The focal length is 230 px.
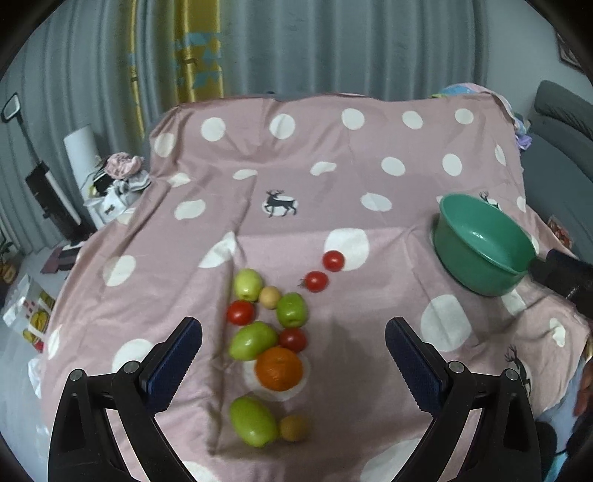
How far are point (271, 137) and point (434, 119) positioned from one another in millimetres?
511

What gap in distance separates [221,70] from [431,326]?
1.122 metres

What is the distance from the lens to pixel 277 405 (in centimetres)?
18.0

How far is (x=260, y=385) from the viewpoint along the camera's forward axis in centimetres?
19.6

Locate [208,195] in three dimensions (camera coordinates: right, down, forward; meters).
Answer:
(-0.188, -0.124, 0.464)

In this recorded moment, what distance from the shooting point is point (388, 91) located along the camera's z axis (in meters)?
0.851

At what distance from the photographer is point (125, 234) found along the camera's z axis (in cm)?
35.7

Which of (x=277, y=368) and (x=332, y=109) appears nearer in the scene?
(x=277, y=368)

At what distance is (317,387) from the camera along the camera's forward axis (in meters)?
0.193

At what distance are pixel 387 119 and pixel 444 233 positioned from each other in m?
0.465

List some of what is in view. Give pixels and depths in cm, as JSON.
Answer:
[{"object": "pink polka-dot cloth", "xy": [333, 156], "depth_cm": 56.6}, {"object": "green apple", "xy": [253, 340], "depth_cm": 20.5}, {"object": "small tan fruit", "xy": [269, 296], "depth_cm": 25.5}, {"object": "red tomato", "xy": [293, 339], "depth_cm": 21.2}, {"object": "small brownish fruit", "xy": [293, 428], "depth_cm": 14.6}, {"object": "orange", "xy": [278, 369], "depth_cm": 17.7}]

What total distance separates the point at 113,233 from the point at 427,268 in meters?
0.557

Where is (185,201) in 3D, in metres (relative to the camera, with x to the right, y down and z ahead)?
(-0.238, -0.112, 0.452)

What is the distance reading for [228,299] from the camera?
25.4cm

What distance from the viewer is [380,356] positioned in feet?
0.699

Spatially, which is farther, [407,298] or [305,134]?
[305,134]

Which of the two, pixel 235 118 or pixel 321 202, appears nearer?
pixel 321 202

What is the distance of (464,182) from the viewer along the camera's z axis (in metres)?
0.505
